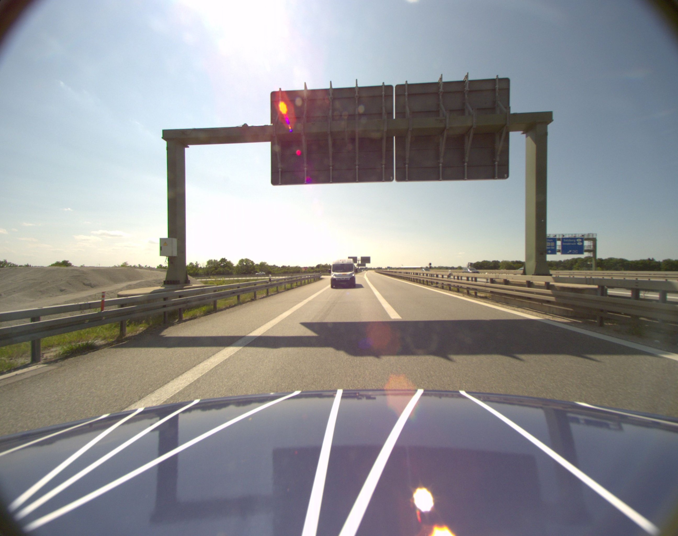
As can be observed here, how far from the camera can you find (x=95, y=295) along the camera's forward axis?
3618 centimetres

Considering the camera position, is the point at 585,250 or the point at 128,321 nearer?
the point at 128,321

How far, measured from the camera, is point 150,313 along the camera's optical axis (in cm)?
665

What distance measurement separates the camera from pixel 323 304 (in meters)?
11.2

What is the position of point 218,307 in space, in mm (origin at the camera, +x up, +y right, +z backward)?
(-1704, -5595, -10925)

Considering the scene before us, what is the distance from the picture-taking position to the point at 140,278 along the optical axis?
5340 cm

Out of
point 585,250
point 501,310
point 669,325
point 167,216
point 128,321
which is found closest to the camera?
point 669,325

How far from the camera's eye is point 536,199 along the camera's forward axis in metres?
8.88

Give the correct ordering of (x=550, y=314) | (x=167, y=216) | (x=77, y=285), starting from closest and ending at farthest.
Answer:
(x=550, y=314) < (x=167, y=216) < (x=77, y=285)

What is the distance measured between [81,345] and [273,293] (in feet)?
38.5

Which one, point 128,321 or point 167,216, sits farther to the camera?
point 167,216

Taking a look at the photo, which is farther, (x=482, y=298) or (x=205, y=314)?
(x=482, y=298)

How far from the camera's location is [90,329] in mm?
5158

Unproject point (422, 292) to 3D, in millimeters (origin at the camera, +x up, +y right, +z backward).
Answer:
(-1381, 5071, -14796)

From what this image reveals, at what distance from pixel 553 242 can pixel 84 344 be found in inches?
3164

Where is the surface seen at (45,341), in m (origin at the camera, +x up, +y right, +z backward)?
(-1.30, -5.42, -4.37)

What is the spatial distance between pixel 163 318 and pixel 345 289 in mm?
12844

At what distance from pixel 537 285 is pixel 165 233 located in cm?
1423

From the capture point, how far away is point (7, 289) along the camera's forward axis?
38.6 meters

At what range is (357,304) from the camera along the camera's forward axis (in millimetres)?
10983

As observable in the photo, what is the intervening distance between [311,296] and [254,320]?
6.40m

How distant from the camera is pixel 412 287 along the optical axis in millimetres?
18806

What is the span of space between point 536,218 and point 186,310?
1287 cm
